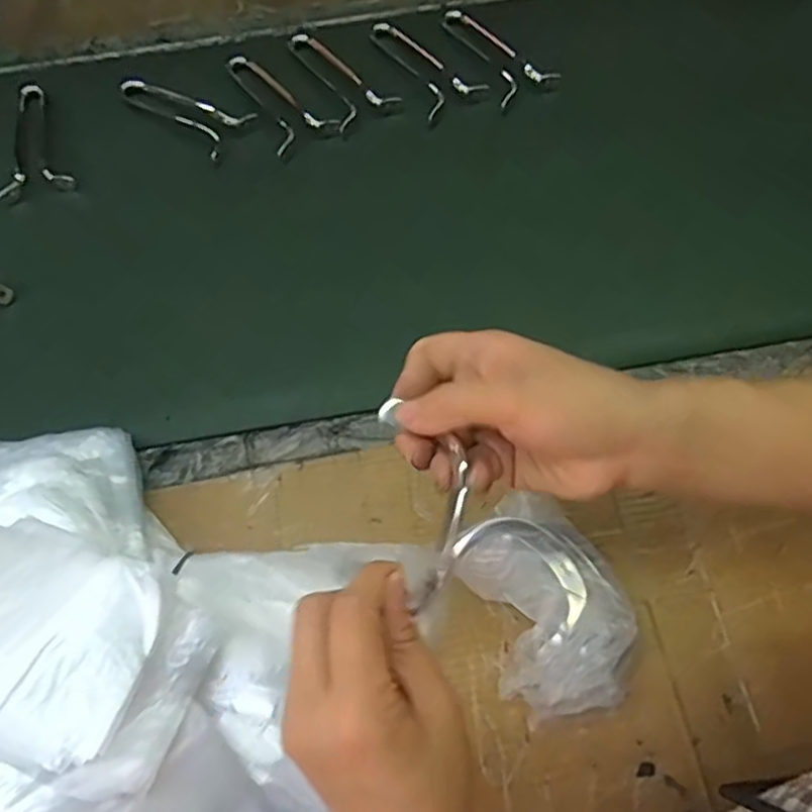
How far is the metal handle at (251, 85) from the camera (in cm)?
72.0
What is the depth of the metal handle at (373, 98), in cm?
73.8
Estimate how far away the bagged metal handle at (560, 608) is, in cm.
45.7
